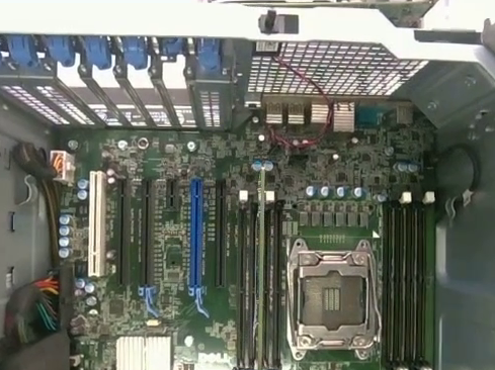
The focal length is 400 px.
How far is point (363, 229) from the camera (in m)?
0.34
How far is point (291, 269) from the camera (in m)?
0.34
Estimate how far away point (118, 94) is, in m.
0.26
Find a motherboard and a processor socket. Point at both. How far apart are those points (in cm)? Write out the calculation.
Motherboard: pixel (195, 232), depth ≈ 33.2 cm
Processor socket: pixel (333, 312), depth ≈ 33.8 cm
Offset in the image plane ≈ 13.5 cm
Depth offset = 33.8 - 33.2 = 0.6 cm
Straight-line distance = √(offset in the image plane² + depth offset²) = √(13.5² + 0.6²) = 13.5 cm
